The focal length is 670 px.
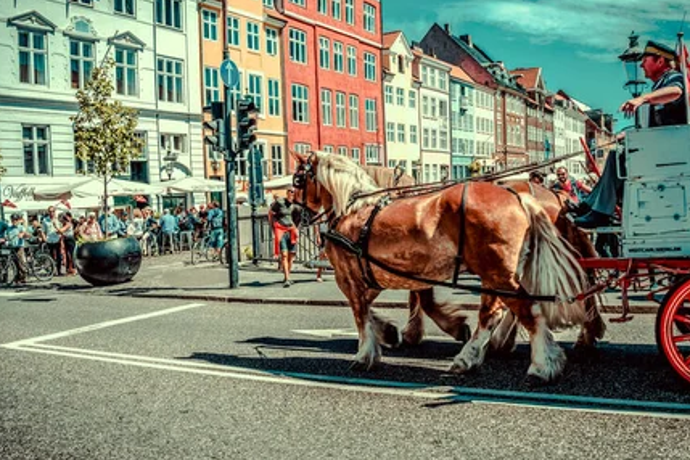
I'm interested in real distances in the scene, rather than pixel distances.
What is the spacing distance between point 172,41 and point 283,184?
46.6ft

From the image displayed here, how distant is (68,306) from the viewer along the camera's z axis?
1244cm

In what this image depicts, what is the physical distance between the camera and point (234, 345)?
26.7 feet

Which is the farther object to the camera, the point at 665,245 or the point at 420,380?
the point at 420,380

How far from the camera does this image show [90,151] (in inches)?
910

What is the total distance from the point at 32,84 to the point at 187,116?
7794mm

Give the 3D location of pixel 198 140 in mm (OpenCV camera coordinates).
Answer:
(-7373, -4510, 34331)

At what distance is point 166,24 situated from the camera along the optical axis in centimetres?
3324

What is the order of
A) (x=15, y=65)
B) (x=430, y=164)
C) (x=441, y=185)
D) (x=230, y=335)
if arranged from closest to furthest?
(x=441, y=185) → (x=230, y=335) → (x=15, y=65) → (x=430, y=164)

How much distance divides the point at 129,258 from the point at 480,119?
57.6 meters

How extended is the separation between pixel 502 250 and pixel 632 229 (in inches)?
40.7

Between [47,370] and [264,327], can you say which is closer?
[47,370]

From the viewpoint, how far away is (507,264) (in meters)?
5.52

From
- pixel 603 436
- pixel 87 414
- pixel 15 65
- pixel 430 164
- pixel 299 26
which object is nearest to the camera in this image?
pixel 603 436

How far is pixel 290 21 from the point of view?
40.5 metres

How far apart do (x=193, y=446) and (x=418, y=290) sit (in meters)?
3.02

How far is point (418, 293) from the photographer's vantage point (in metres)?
7.29

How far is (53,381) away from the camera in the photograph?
663 centimetres

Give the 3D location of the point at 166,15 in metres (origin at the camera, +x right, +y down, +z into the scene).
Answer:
(-8.73, -10.53, 33.36)

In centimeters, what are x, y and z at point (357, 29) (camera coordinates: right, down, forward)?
(93, -1420, 4778)

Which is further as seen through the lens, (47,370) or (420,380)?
(47,370)

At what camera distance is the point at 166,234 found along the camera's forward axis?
25342 mm

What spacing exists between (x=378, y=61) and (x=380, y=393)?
4714cm
